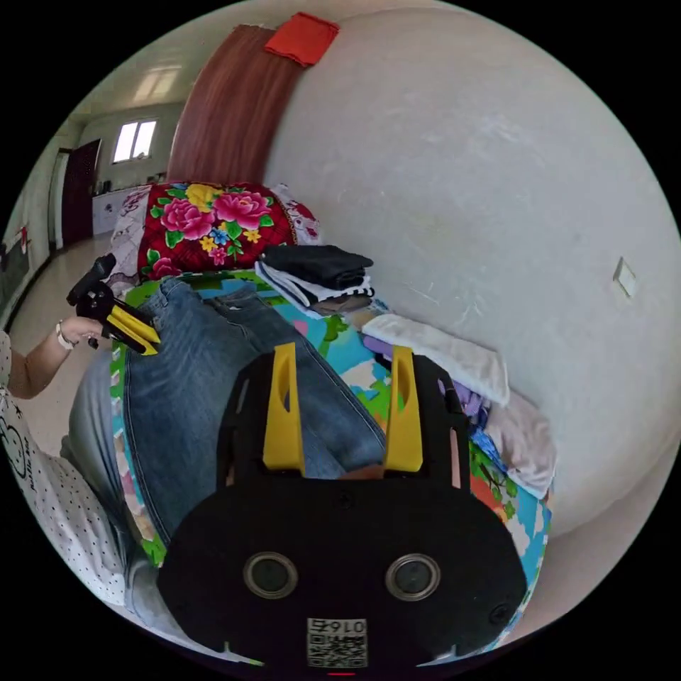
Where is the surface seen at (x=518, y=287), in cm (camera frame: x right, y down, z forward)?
(62.3, -20.5, 52.8)

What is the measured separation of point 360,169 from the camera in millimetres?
748

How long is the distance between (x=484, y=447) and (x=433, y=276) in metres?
0.643

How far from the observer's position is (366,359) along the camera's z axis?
0.593 meters

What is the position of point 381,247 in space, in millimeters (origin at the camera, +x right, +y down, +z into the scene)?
(179, -446, 840)

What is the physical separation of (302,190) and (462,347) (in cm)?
123.0

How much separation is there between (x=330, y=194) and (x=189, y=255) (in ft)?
2.545

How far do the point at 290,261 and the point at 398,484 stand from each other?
71.4 centimetres

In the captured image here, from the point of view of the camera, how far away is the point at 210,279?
2.068ft

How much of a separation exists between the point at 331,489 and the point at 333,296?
65.9 cm

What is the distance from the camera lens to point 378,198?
29.92 inches

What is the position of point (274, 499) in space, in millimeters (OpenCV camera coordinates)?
(-19, 42, 43)

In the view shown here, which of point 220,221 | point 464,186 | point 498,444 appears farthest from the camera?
point 220,221

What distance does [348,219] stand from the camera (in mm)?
895

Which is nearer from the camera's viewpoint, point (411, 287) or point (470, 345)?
point (470, 345)

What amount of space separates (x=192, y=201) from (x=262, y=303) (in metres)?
0.660

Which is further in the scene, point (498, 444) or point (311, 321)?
point (311, 321)

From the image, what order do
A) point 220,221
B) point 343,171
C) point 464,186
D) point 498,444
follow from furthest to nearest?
1. point 343,171
2. point 220,221
3. point 464,186
4. point 498,444

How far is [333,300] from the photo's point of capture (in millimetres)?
681

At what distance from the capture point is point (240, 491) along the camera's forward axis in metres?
0.044

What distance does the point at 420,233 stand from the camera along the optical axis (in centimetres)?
70.8

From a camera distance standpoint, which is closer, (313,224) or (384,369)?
(384,369)

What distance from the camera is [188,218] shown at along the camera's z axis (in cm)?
56.5
